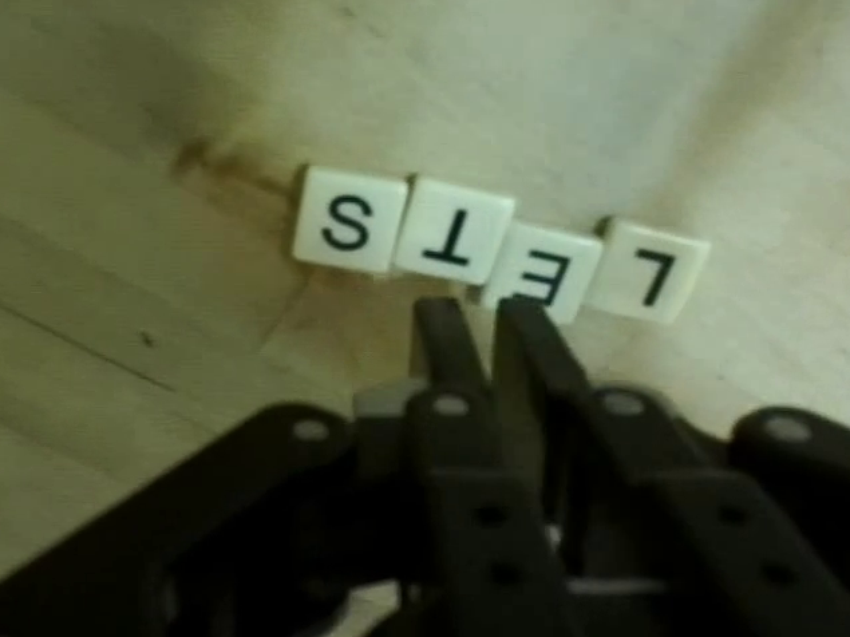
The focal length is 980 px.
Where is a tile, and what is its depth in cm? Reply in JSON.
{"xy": [457, 217], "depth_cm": 18.0}
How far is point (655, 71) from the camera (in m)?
0.169
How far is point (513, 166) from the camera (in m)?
0.178
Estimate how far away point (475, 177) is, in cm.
18.0
